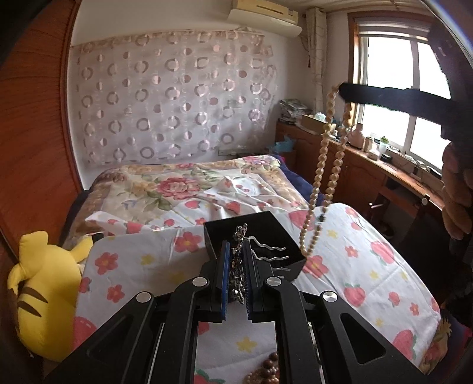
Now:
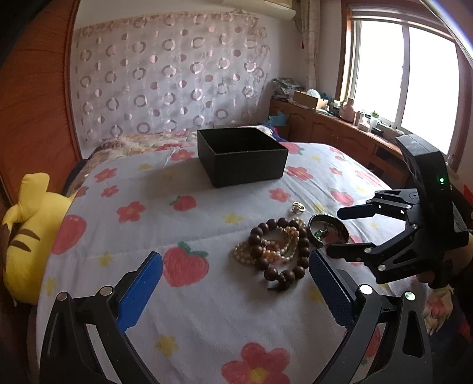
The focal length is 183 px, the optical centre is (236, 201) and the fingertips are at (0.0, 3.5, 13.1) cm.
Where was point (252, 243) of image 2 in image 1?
[264, 375]
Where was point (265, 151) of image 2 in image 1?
[280, 261]
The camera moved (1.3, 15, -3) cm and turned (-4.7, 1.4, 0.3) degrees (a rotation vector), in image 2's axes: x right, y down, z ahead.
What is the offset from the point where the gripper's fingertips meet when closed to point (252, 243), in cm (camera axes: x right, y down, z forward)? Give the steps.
Match in image 1: (264, 375)
Lens distortion: too large to triangulate
Depth by eye ≈ 18.4 cm
Right of the camera ≈ 1.7 cm
Down from the camera ≈ 4.4 cm
Offset = (right, down, depth) - fingertips = (1.7, 4.4, 18.4) - (0.0, 3.5, 13.1) = (1.7, 0.9, 5.3) cm
Between the fingers? no
